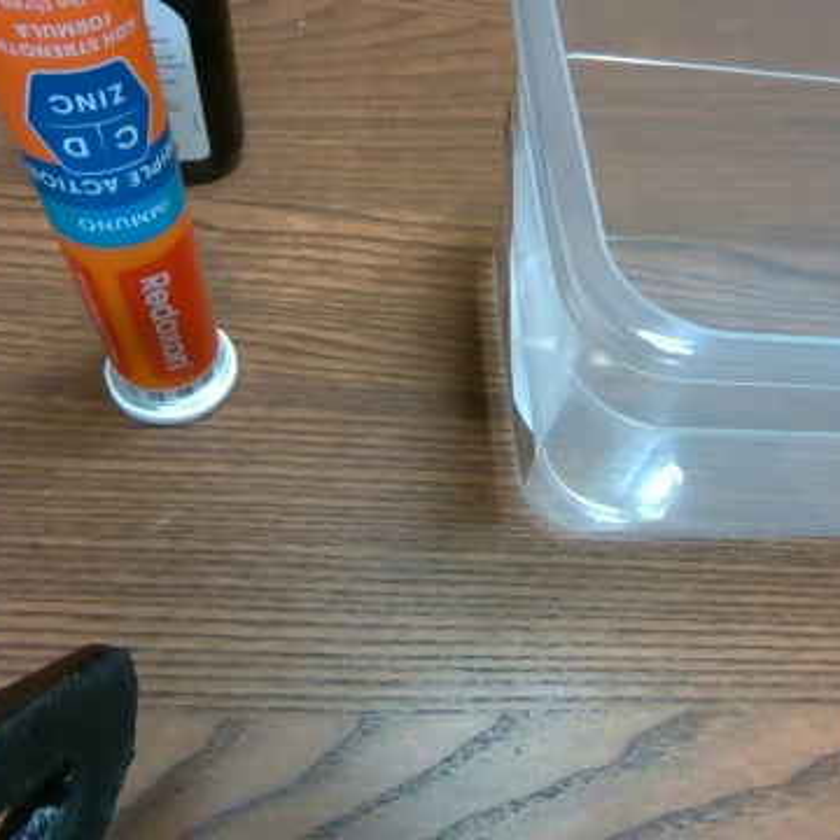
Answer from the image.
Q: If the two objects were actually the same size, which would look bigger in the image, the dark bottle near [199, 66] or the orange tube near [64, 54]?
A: the orange tube
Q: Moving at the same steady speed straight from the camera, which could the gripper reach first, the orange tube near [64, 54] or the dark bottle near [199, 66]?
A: the orange tube
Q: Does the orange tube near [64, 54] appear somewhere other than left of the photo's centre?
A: no
